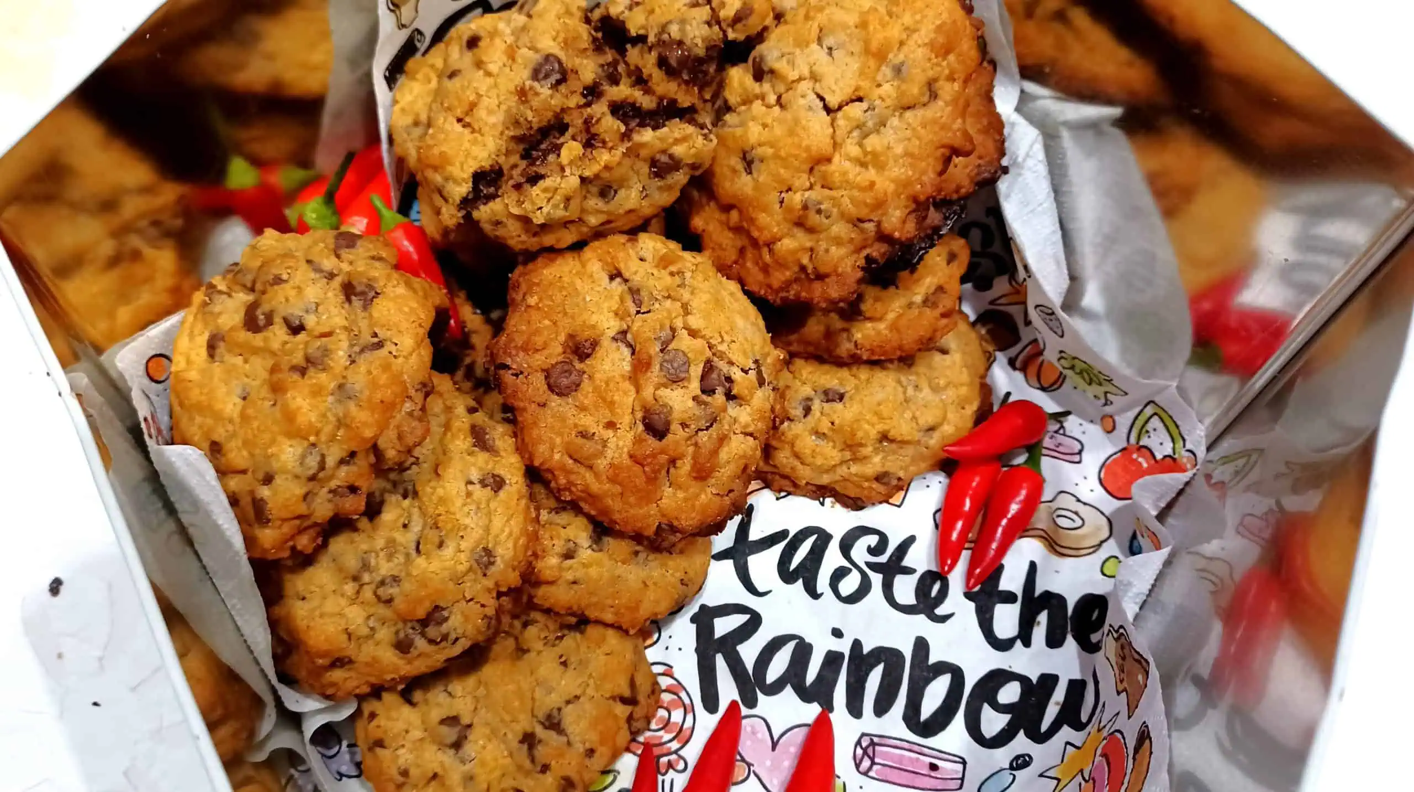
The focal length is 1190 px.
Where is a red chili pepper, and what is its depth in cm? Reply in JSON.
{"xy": [1006, 515], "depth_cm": 24.7}
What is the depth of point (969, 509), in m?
0.248
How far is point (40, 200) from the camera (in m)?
0.181
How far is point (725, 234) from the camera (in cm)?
21.7
